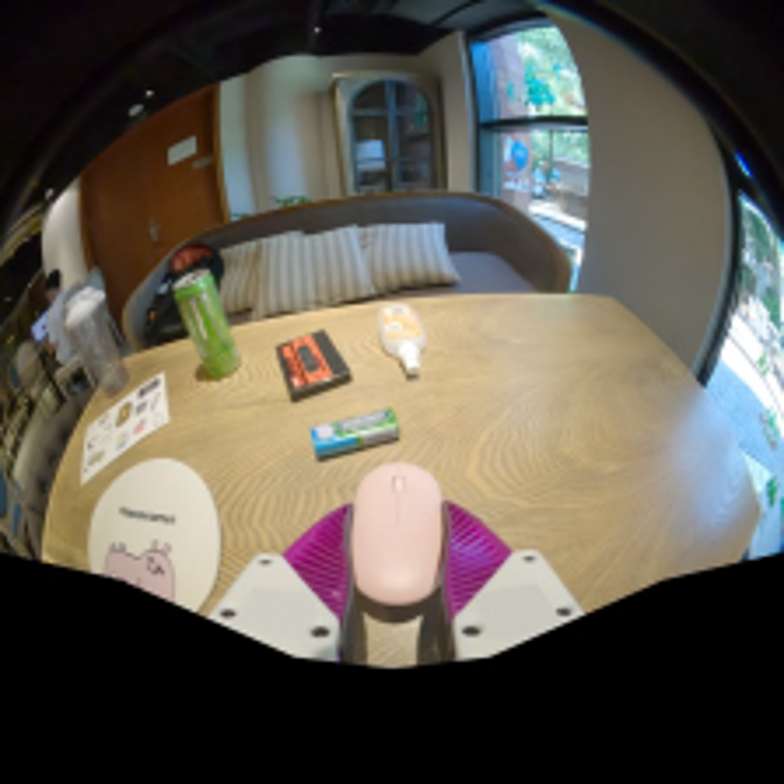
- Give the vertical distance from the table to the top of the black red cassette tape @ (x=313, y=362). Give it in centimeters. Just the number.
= 1.7
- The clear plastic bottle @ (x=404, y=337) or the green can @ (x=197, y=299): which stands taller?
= green can
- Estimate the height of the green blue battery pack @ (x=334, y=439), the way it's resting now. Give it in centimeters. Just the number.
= 2.3
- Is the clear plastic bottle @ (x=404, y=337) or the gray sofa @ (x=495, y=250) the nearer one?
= clear plastic bottle
